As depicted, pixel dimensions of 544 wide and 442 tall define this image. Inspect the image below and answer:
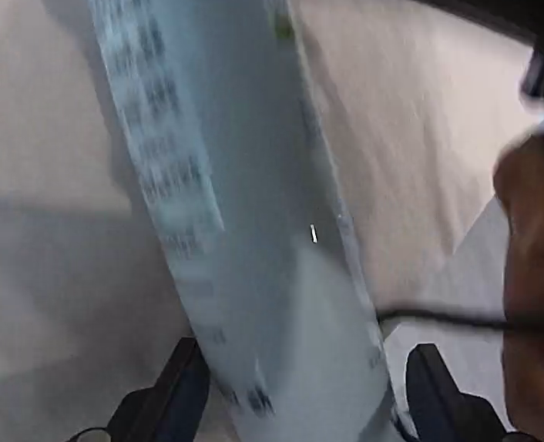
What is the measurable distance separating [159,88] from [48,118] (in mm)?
39

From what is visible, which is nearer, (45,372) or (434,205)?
(45,372)

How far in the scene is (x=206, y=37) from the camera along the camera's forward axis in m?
0.083

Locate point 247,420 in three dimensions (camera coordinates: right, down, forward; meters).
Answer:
(-0.006, 0.049, 0.109)

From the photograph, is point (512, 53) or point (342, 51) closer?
point (342, 51)

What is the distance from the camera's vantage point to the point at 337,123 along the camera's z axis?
0.163 meters

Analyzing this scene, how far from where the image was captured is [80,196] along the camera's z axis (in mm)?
112

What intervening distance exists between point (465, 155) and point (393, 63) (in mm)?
62

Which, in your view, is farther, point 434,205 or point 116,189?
point 434,205

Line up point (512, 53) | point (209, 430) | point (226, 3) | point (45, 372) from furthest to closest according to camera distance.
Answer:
1. point (512, 53)
2. point (209, 430)
3. point (45, 372)
4. point (226, 3)

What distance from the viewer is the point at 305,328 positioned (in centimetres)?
9.9

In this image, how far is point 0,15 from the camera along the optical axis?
97 mm

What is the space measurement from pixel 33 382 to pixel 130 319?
3.1 centimetres

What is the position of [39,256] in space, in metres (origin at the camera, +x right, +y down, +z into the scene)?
(-0.056, 0.008, 0.105)

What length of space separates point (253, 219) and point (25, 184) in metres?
0.057

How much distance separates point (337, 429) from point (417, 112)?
0.440ft

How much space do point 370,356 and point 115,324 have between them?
64 mm

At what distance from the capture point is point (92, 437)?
77 mm

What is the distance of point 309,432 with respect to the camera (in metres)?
0.106

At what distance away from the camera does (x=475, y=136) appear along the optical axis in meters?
0.217

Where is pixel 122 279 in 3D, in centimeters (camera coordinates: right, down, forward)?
(-3.9, 1.5, 11.8)

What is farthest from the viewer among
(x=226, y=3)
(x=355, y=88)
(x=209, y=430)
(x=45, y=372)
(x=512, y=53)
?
(x=512, y=53)

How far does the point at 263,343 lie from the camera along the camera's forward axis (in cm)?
9.9
